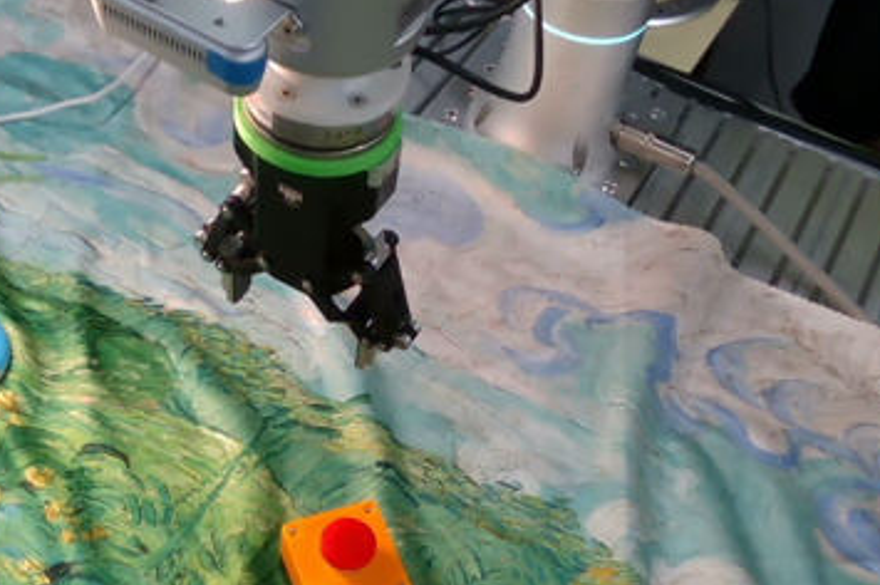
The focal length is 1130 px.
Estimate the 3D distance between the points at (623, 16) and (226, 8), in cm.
56.9
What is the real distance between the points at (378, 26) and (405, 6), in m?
0.015
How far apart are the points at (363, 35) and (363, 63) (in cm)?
1.6
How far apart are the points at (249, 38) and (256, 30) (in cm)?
0.9
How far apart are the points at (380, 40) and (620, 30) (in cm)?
57.0
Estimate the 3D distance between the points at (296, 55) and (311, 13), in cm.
2.5
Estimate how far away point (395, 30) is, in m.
0.508
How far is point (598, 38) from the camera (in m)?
1.012
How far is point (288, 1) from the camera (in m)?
0.485
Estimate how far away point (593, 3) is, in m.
0.985
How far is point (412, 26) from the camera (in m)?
0.516
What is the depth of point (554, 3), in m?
1.002
